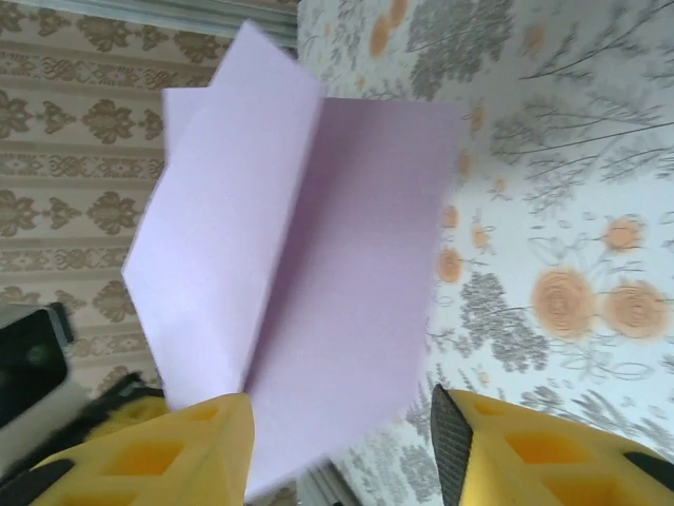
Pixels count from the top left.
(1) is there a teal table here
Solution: No.
